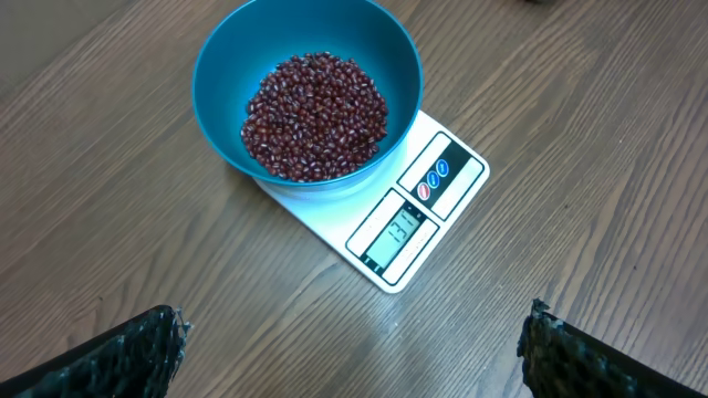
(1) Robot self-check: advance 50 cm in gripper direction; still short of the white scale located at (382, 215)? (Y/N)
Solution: N.
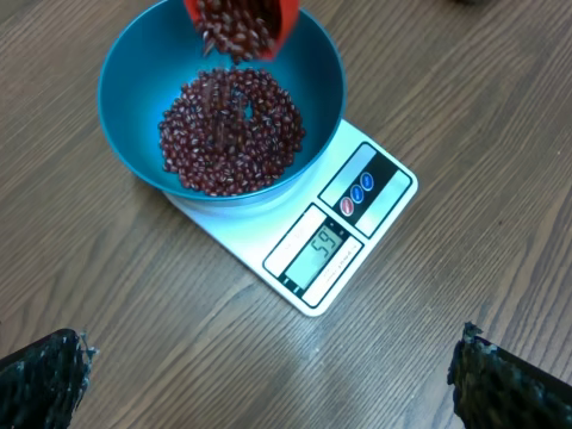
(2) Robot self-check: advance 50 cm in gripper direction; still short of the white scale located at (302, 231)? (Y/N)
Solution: N.
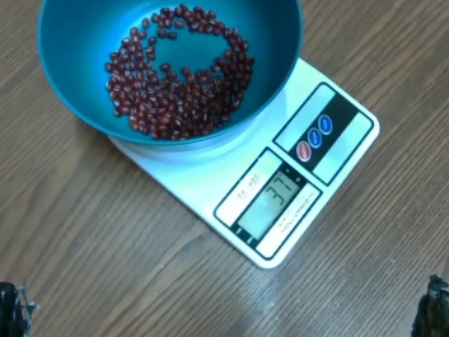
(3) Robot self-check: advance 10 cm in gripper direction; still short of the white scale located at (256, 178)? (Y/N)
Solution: Y.
